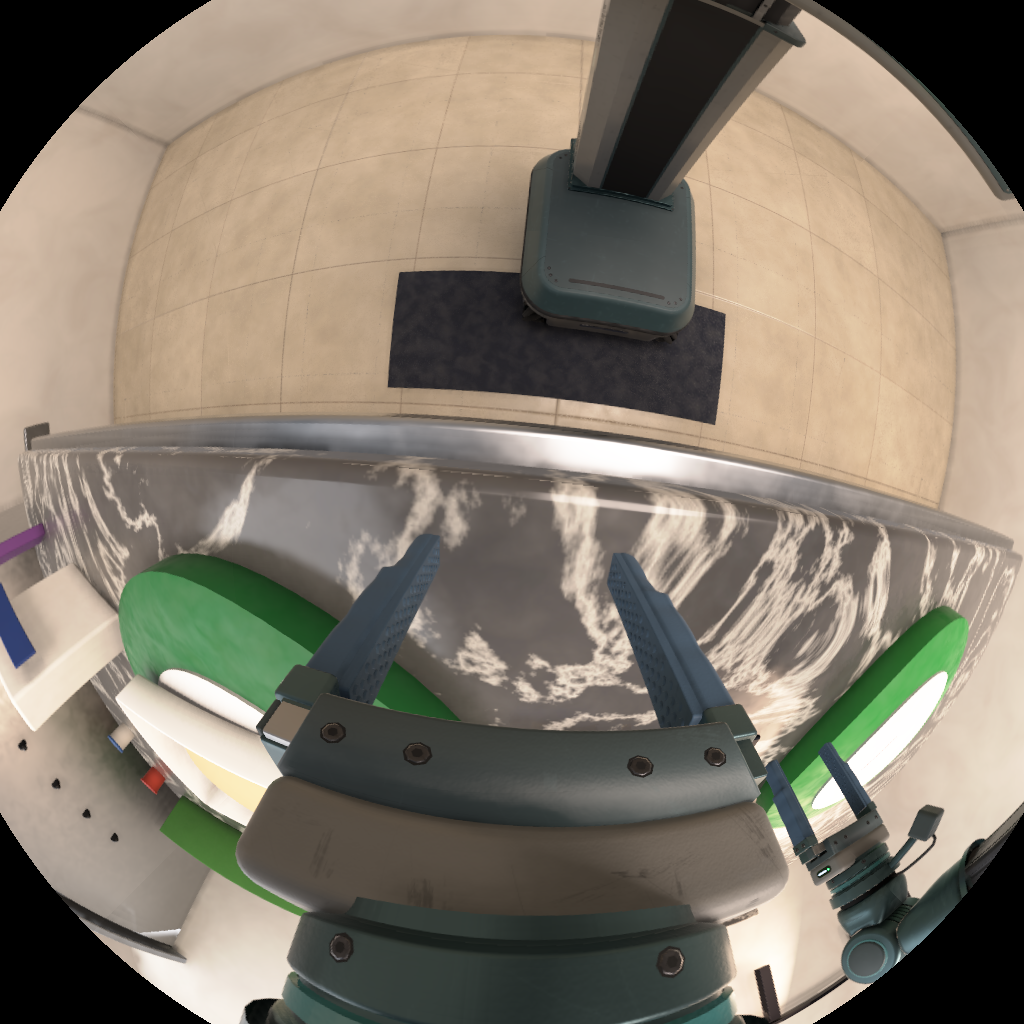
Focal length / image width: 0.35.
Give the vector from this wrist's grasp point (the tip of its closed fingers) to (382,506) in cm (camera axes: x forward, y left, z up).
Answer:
(7.5, 9.8, 2.7)

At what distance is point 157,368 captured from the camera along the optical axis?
3.398 ft

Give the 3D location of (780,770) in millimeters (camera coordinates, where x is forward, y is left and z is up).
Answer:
(211, -260, -250)

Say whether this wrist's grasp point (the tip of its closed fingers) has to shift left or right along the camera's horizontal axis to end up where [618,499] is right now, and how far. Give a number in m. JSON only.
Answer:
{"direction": "right", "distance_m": 0.066}

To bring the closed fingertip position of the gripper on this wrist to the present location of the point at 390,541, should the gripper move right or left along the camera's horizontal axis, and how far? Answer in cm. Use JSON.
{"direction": "left", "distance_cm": 9.4}

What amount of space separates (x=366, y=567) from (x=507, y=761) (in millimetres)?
236

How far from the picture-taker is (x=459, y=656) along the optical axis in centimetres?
27.8

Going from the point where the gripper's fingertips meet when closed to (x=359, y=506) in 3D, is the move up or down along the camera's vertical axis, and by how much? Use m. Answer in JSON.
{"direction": "up", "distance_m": 0.027}

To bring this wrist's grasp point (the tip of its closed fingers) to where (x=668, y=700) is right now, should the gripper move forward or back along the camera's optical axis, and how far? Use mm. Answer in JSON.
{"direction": "back", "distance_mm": 85}

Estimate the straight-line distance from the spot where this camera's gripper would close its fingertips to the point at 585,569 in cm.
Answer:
9.6

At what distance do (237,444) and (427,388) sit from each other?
0.838 metres

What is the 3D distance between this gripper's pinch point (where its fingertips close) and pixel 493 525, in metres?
0.079

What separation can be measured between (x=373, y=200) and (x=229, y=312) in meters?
0.733

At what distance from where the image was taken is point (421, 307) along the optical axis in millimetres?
984

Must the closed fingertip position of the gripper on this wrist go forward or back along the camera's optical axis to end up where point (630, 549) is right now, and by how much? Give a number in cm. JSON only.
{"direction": "forward", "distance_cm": 7.7}

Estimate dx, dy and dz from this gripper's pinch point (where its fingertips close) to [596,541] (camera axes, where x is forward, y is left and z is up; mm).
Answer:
(76, -52, 2)

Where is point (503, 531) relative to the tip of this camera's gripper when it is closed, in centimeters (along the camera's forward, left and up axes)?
(7.6, 1.2, 1.0)

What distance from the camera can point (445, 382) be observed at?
105.8cm

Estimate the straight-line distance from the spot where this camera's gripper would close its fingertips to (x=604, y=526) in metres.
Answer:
0.093

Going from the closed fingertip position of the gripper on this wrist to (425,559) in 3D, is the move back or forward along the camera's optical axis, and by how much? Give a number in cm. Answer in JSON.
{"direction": "back", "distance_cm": 2.7}
